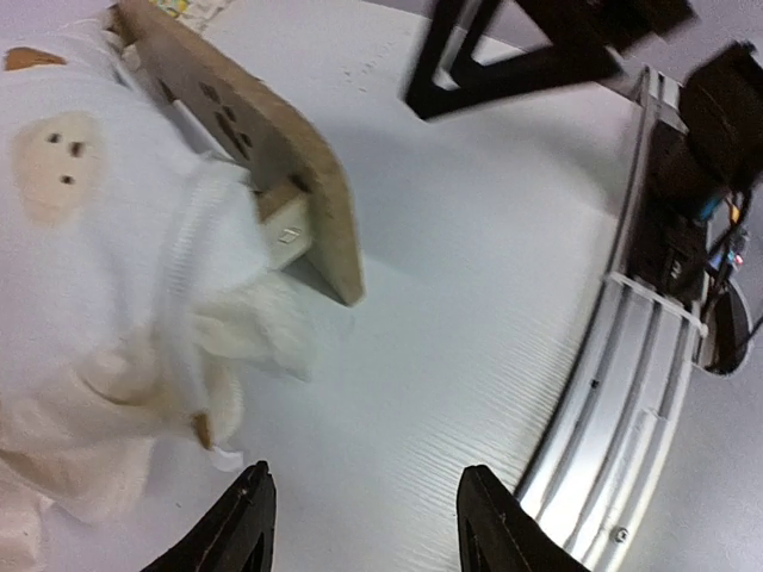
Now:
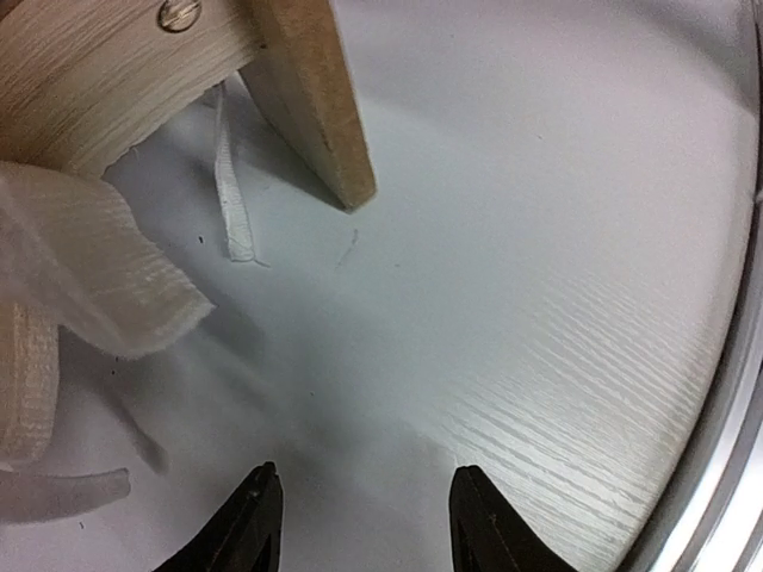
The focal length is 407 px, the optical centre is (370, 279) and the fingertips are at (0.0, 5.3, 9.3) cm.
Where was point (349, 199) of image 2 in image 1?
[349, 300]
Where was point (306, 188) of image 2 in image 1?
[325, 293]
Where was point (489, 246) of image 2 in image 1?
[427, 324]
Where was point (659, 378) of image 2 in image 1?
[525, 392]
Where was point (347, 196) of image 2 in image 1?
[348, 298]
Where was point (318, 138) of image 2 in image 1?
[337, 269]
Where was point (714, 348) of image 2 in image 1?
[563, 374]
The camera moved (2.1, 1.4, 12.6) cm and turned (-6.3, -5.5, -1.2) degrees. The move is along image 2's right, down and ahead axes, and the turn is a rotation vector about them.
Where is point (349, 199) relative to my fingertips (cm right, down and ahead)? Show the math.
Match in image 1: (349, 300)
Lens distortion: small
Without the rotation = (349, 300) rotated by (6.3, 5.5, 1.2) degrees = (388, 255)
Shift in y = 255 - 199 = 56 px
Pixels from centre = 255 - 279 = -24 px
Depth = (focal length * move down - pixels from centre * move ahead) / shift = (407 * 1.4 - (-24) * 12.6) / 56 = (569.8 - (-302.4)) / 56 = 872.2 / 56 = 15.6 cm
Right of the camera = (x - centre x) * depth / focal length = (349 - 370) * 15.6 / 407 = -0.8 cm
Down from the camera = (y - centre y) * depth / focal length = (199 - 279) * 15.6 / 407 = -3.1 cm
Offset = (right, down, depth) - fingertips = (-0.8, -3.1, 15.6) - (0.0, 5.3, 9.3) = (-0.8, -8.4, 6.3) cm
Between the fingers? no
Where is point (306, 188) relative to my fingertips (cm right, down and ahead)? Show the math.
Match in image 1: (325, 293)
Lens distortion: small
Without the rotation = (325, 293) rotated by (6.3, 5.5, 1.2) degrees = (364, 248)
Shift in y = 248 - 188 = 60 px
Pixels from centre = 248 - 279 = -31 px
Depth = (focal length * move down - pixels from centre * move ahead) / shift = (407 * 1.4 - (-31) * 12.6) / 60 = (569.8 - (-390.6)) / 60 = 960.4 / 60 = 16.0 cm
Right of the camera = (x - centre x) * depth / focal length = (306 - 370) * 16.0 / 407 = -2.5 cm
Down from the camera = (y - centre y) * depth / focal length = (188 - 279) * 16.0 / 407 = -3.6 cm
Offset = (right, down, depth) - fingertips = (-2.5, -3.6, 16.0) - (0.0, 5.3, 9.3) = (-2.5, -8.9, 6.7) cm
Between the fingers? no
